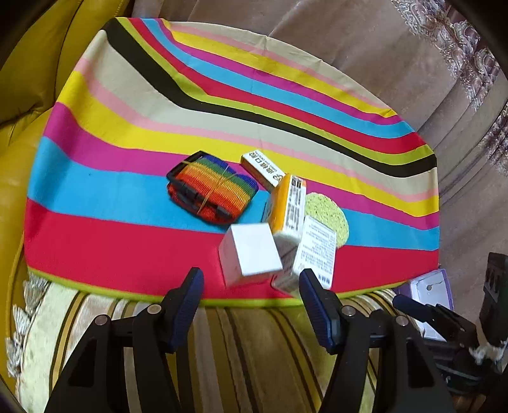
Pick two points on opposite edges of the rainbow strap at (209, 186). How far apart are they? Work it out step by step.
Actual size ≈ 6.5 cm
Edge pixels: (192, 214), (226, 161)
Size in the image = sqrt((226 - 192)^2 + (214 - 161)^2) = 63 px
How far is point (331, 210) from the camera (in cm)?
24.2
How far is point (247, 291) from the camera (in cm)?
16.5
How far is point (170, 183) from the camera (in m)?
0.180
